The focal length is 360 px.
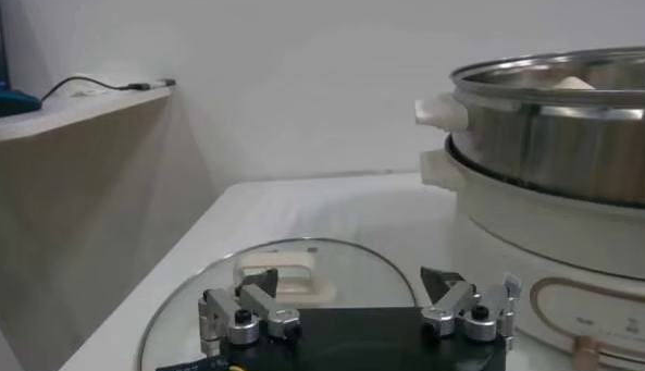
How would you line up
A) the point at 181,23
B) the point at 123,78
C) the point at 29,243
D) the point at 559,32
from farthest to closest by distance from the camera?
the point at 29,243 > the point at 123,78 > the point at 181,23 > the point at 559,32

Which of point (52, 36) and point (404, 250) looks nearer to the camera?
point (404, 250)

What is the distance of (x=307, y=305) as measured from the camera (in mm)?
367

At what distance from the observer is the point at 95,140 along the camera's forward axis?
0.79 meters

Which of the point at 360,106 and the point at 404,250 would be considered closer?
the point at 404,250

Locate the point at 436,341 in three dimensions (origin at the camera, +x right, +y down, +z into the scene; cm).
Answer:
(4.7, 6.4, 14.5)

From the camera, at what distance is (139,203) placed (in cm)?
84.5

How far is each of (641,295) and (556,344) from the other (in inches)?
3.00

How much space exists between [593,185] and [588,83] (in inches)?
10.23

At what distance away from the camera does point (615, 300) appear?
0.25 m

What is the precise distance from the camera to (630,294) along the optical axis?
24.2 centimetres

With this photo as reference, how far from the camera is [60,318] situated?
3.415 feet

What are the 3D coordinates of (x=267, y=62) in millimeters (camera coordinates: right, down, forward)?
(-104, -231, 682)

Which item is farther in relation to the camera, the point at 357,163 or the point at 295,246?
the point at 357,163

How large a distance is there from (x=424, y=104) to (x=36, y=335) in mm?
1326

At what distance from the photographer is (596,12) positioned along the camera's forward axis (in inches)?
22.56

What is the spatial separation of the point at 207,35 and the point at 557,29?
24.13 inches

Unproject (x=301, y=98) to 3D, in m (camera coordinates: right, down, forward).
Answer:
(-0.040, -0.168, 0.701)

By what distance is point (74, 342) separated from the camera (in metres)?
1.08

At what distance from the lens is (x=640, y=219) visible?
0.730ft

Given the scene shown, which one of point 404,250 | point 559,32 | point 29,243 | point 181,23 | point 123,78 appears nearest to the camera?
point 404,250

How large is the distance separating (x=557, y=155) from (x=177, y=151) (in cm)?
71.8

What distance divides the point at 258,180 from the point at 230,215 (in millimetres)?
166
